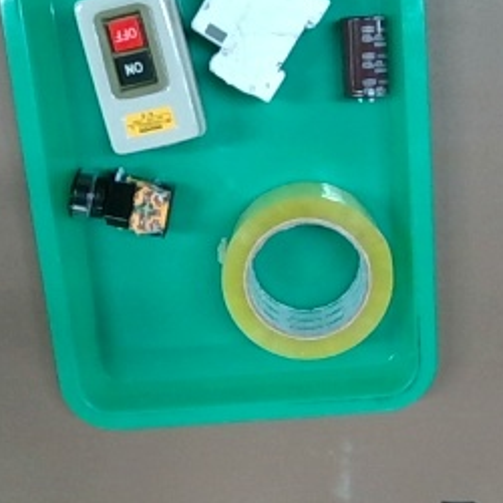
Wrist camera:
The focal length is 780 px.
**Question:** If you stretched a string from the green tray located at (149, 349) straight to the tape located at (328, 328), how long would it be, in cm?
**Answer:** 13.6 cm

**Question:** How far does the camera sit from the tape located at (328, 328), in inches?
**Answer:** 20.5 in

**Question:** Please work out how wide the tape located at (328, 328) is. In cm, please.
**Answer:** 11.4 cm

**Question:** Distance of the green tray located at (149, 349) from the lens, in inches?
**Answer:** 22.4 in

